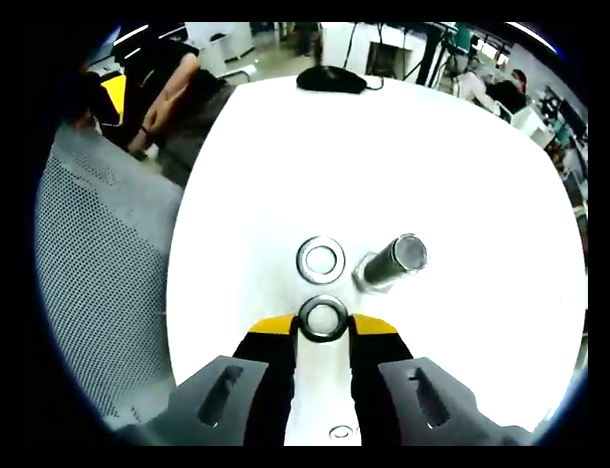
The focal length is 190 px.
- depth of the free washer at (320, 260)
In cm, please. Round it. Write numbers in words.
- fourteen centimetres
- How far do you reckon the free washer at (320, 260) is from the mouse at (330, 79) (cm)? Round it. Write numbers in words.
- twenty-six centimetres
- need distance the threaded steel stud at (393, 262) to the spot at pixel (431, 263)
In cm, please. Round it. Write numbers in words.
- nine centimetres
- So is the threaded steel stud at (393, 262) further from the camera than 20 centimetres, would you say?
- nope
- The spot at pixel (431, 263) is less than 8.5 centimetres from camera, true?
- nope
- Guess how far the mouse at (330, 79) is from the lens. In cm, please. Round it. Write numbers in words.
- twenty-one centimetres
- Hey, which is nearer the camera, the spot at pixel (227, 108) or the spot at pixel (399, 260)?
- the spot at pixel (399, 260)
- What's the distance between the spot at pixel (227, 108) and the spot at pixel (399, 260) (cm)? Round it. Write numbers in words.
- thirty-two centimetres
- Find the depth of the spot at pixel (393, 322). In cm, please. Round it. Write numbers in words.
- twelve centimetres
